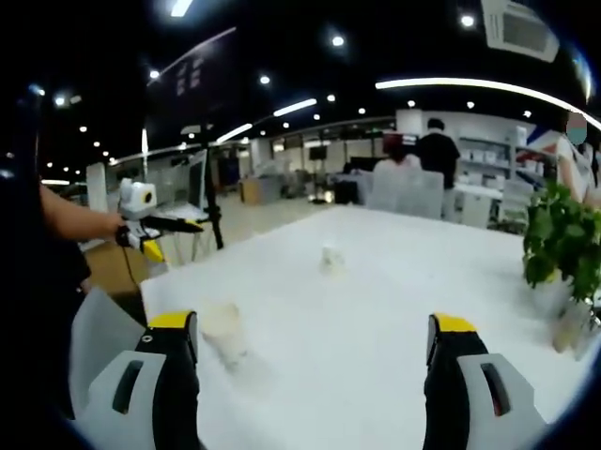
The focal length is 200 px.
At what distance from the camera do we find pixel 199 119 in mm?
569

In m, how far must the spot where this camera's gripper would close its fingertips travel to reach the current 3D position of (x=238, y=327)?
0.175

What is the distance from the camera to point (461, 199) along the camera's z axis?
6.804 feet

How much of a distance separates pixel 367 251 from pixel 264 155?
5.917 meters

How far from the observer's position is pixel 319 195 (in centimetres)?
561.7

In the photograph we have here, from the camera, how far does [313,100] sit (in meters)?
3.868

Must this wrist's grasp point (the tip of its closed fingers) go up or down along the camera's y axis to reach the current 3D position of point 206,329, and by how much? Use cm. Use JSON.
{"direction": "down", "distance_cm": 8.3}

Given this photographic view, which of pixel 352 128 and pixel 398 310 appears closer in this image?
pixel 398 310

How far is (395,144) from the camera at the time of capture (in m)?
2.576

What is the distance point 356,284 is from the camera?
1.575 feet

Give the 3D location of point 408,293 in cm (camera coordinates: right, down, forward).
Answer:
(23.3, 15.7, 41.5)

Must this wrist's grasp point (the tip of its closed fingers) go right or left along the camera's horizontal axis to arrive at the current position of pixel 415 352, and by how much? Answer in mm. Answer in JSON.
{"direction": "right", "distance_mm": 169}

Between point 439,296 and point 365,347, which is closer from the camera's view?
point 365,347

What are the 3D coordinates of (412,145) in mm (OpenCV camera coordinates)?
(1581, -1272, 2586)

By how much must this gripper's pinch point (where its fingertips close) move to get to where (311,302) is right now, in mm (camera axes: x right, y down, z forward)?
(-8, 112, 298)

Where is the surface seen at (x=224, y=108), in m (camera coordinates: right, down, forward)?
(-0.300, -0.424, 0.563)

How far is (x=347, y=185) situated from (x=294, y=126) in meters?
2.784

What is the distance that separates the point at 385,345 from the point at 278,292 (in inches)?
11.18

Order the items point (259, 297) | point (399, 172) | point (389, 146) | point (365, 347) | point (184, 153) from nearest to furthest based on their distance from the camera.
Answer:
point (365, 347), point (259, 297), point (399, 172), point (389, 146), point (184, 153)

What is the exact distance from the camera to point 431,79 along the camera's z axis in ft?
7.039

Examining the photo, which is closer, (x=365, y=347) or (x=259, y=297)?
(x=365, y=347)

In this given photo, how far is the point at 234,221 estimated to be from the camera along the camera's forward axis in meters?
4.132

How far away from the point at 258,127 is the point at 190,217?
5.864m

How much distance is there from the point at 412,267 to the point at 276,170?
227.35 inches

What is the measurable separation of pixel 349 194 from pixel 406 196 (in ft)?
11.665

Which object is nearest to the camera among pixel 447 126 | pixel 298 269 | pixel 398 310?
pixel 398 310

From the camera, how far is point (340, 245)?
0.718m
